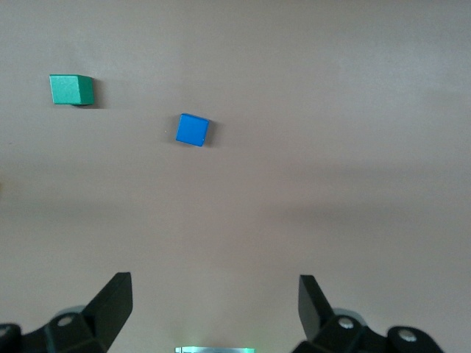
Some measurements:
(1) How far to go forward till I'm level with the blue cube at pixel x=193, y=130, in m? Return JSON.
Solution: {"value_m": 0.360}
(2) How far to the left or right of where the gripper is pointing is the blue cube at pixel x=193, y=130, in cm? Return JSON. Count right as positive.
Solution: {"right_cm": -6.5}
